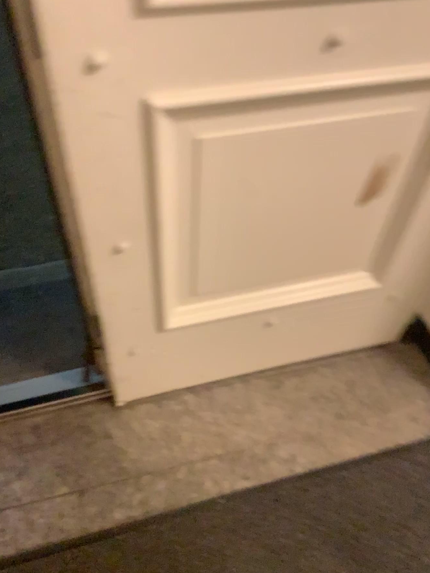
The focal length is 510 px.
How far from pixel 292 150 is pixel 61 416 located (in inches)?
36.8

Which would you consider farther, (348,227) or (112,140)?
(348,227)

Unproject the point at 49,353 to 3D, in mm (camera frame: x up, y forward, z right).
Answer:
(-196, 1483, -482)

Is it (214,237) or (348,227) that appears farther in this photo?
(348,227)

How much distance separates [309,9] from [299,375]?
1028 millimetres

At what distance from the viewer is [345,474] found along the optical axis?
131 centimetres

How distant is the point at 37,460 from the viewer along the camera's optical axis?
130cm

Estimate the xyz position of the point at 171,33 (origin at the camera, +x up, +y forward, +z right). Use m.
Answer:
(0.34, 0.68, -0.06)

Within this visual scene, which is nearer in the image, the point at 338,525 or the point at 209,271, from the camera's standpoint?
the point at 209,271

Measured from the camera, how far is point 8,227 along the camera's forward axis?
204cm

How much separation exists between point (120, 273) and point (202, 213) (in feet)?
0.68

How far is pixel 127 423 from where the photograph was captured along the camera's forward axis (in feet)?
4.51

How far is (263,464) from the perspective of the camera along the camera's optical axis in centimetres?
132

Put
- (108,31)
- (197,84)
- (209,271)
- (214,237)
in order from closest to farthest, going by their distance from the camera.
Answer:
(108,31), (197,84), (214,237), (209,271)

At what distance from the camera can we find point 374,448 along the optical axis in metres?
1.36

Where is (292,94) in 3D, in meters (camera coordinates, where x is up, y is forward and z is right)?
(0.32, 0.83, 0.13)

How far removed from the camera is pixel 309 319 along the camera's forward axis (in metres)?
1.37

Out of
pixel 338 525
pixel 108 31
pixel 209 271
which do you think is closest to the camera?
pixel 108 31

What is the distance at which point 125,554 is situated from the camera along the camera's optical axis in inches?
45.7

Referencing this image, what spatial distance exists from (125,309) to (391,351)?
89 cm

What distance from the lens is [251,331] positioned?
134cm

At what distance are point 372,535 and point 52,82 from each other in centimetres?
118

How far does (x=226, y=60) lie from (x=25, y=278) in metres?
1.23
